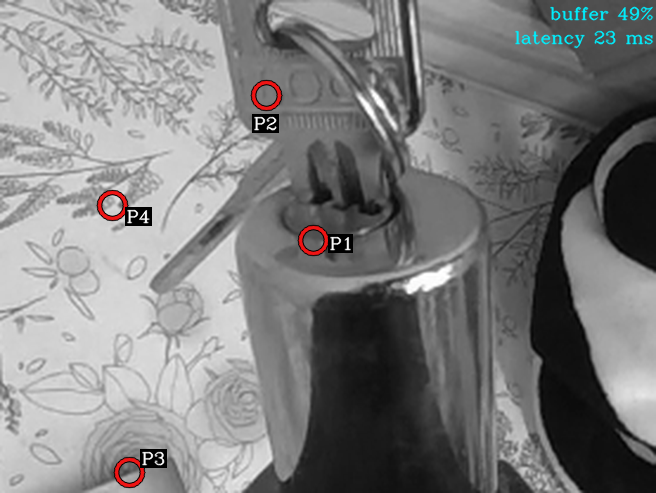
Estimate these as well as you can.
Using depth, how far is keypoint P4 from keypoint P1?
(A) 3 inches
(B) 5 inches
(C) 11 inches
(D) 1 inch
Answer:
(C)
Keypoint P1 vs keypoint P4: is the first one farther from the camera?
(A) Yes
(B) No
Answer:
(B)
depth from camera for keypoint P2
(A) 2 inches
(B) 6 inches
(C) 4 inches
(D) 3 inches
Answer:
(C)
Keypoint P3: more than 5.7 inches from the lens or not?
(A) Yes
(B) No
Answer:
(A)
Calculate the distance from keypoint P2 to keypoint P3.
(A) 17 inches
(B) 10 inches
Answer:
(B)
